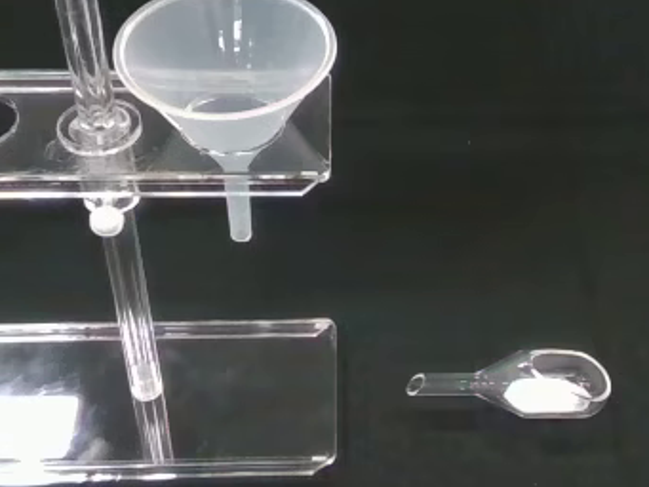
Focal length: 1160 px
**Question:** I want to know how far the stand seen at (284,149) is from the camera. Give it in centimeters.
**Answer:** 48.4 centimeters

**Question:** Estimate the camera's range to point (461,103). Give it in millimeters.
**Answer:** 810 millimeters

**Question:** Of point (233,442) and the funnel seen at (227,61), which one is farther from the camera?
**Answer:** point (233,442)

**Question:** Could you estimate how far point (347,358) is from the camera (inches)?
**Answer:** 25.4 inches

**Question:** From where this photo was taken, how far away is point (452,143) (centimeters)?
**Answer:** 77.8 centimeters

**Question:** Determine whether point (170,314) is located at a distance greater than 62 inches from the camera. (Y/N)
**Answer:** N

